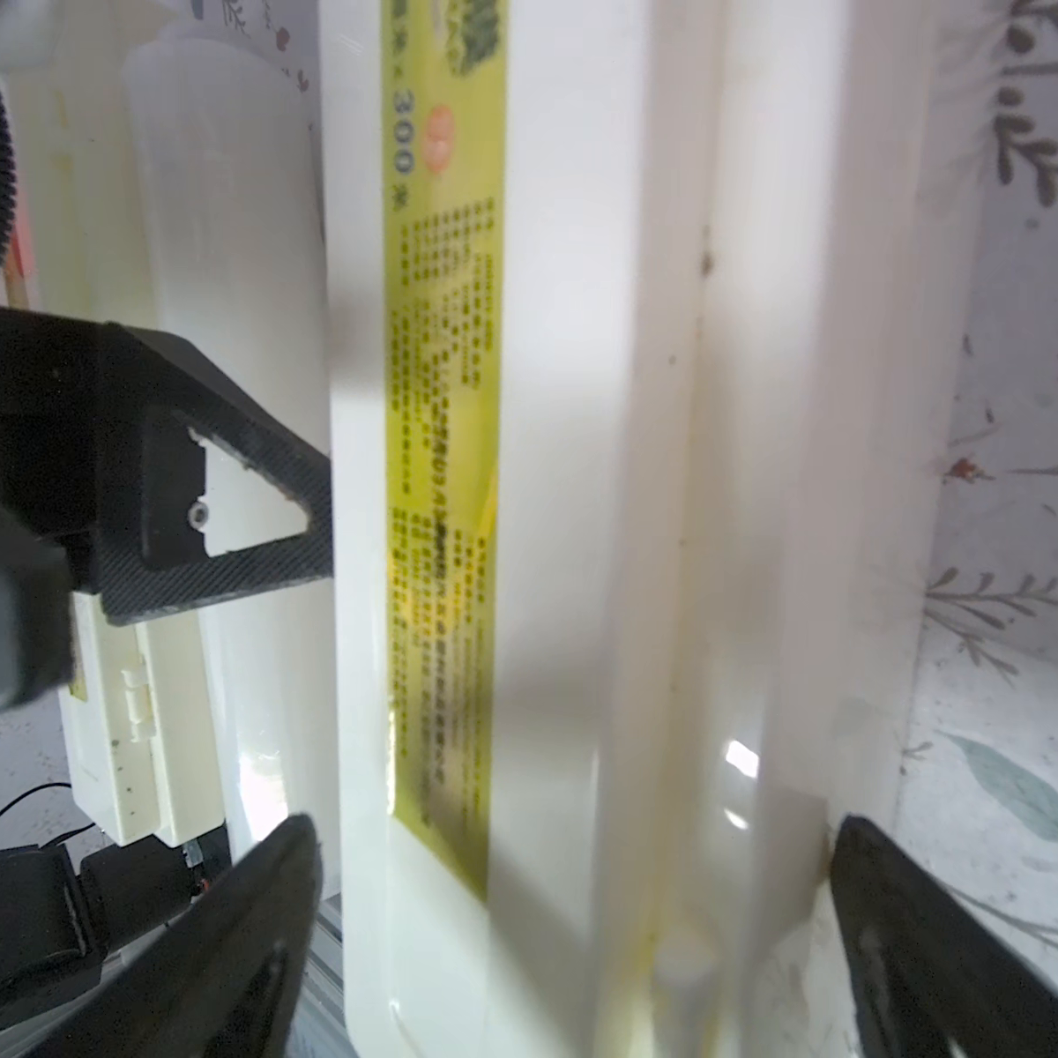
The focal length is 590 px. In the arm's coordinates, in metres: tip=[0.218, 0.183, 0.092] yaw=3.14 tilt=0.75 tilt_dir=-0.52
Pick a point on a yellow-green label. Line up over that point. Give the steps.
Yellow-green label: pixel (444, 38)
Going straight down, the gripper lands at: (579, 855)
Gap right in the picture ≈ -0.018 m
Gap up in the picture ≈ 0.116 m
Picture right, in the arm's axes = (cos(yaw), sin(yaw)) = (cos(3.14), sin(3.14)) = (-1.000, 0.002)
Picture up, in the arm's axes = (-sin(yaw), cos(yaw)) = (-0.002, -1.000)
Move = gap right × picture right + gap up × picture up = -0.018 × (-1.000, 0.002) + 0.116 × (-0.002, -1.000) = (0.018, -0.116) m
New position = tip + move = (0.218, 0.183) + (0.018, -0.116) = (0.236, 0.067) m
Distance to move = √(0.018² + (-0.116)²) = 0.117 m
Already lined up (within 0.02 m)? 0.117 ≥ 0.02, so no
